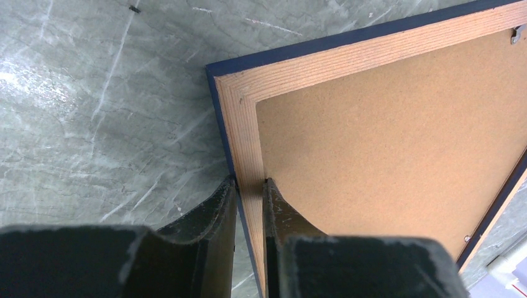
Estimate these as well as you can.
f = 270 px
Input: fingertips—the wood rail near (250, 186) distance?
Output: 0.4 cm
